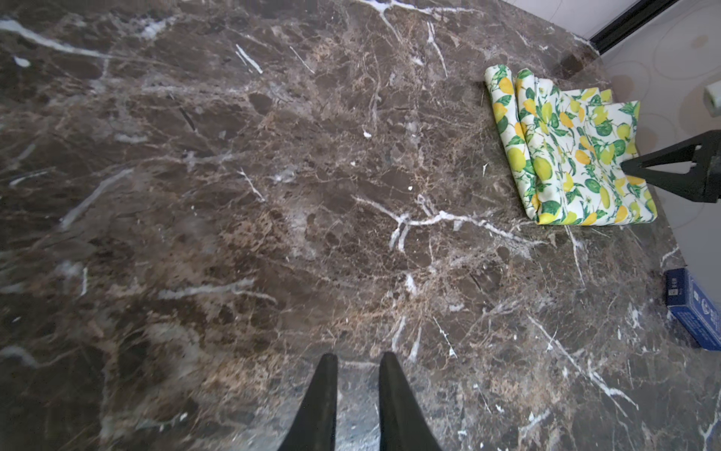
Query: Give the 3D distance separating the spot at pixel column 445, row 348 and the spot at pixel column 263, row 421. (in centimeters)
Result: Approximately 13.2 cm.
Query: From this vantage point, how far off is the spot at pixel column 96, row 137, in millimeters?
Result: Approximately 142 mm.
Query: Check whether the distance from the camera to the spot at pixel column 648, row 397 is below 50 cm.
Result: Yes.
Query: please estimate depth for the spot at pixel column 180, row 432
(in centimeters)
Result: Approximately 12.5 cm.
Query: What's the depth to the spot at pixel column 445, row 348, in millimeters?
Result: Approximately 195 mm.
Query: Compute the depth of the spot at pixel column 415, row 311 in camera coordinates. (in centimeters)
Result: Approximately 19.3 cm.
